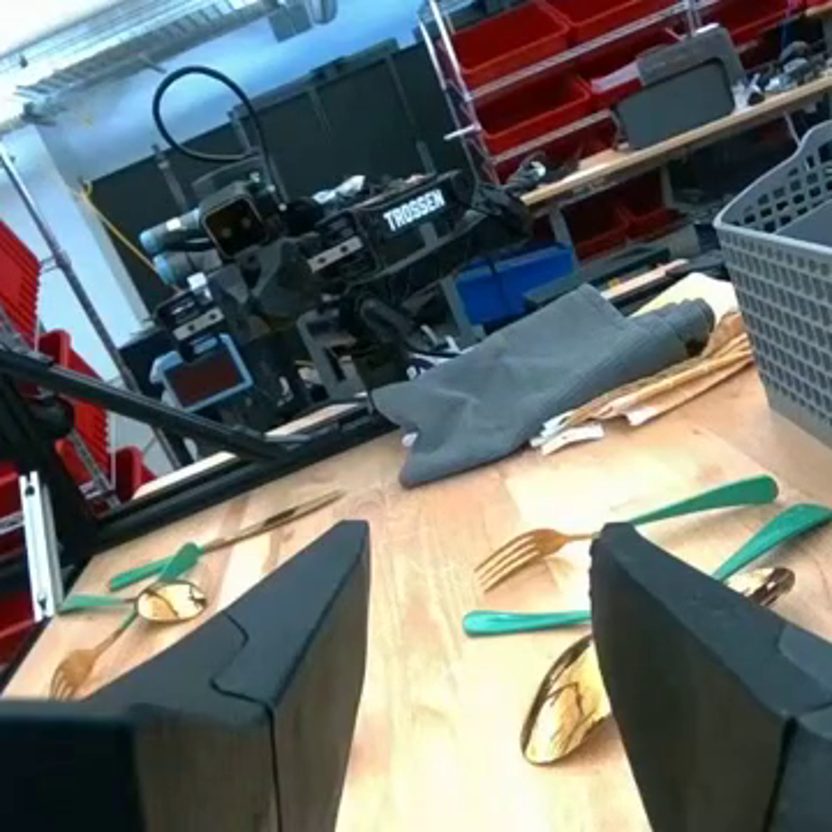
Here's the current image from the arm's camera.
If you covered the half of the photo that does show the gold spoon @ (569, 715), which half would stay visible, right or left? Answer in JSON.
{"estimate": "left"}
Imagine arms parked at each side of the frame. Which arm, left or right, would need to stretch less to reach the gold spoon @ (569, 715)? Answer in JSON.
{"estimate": "right"}
